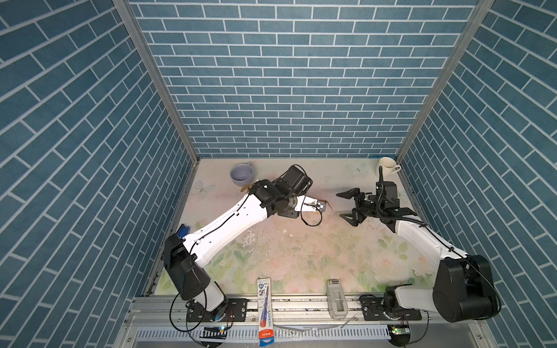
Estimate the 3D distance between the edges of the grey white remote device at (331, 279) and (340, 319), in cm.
12.9
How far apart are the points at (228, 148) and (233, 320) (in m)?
0.840
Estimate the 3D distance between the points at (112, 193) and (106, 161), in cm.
10.3
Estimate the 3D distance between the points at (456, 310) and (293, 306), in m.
0.510
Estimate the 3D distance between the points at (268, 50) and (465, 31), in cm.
72.6
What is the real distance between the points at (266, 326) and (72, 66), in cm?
92.9
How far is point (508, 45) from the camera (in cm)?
64.9
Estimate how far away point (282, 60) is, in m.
0.861
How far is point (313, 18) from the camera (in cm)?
75.1
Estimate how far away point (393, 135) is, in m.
1.167
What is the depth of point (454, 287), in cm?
42.4
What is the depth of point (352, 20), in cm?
75.8
